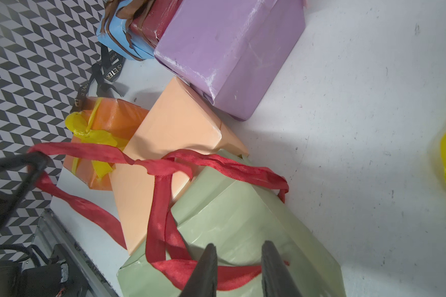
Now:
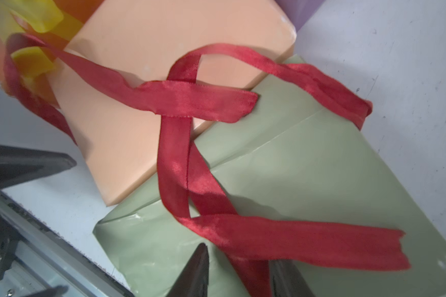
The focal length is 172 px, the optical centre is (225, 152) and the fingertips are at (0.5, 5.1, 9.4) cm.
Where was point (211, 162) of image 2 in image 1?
[178, 221]
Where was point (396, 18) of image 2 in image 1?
[314, 94]
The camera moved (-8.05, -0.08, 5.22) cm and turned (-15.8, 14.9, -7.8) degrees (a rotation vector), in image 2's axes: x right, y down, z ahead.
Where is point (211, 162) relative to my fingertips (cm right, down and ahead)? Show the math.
Same point in image 1: (178, 221)
Lens distortion: small
Without the rotation = (178, 221) rotated by (15.8, -14.9, 7.8) degrees = (124, 165)
Shift in x = 124 - 211 = -87 px
Pixels from centre = 124 - 225 = -101 px
Depth = (focal length * move right - pixels from centre * move ahead) / shift = (172 * (-8.05) - (-101) * 5.22) / (-87) = (-1384.6 - (-527.22)) / (-87) = -857.38 / (-87) = 9.9 cm
Right of the camera = (x - centre x) * depth / focal length = (211 - 225) * 9.9 / 172 = -0.8 cm
Down from the camera = (y - centre y) * depth / focal length = (162 - 152) * 9.9 / 172 = 0.6 cm
Offset = (right, down, depth) - fingertips = (-0.8, 0.6, 9.9) - (0.5, 5.1, 9.4) = (-1.3, -4.5, 0.5) cm
Between the fingers? no
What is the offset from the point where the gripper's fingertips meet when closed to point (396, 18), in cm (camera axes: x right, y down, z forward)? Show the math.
Same point in image 1: (314, 94)
Lens distortion: small
Without the rotation = (314, 94) rotated by (15.8, -14.9, 7.8) degrees = (280, 55)
Shift in x = 280 - 396 = -116 px
Pixels from centre = 280 - 225 = 55 px
Depth = (focal length * move right - pixels from centre * move ahead) / shift = (172 * (-8.05) - 55 * 5.22) / (-116) = (-1384.6 - 287.1) / (-116) = -1671.7 / (-116) = 14.4 cm
Right of the camera: about 14.3 cm
Down from the camera: about -10.7 cm
Offset = (right, down, depth) - fingertips = (14.3, -10.7, 14.4) - (0.5, 5.1, 9.4) = (13.8, -15.8, 5.0) cm
Between the fingers? no
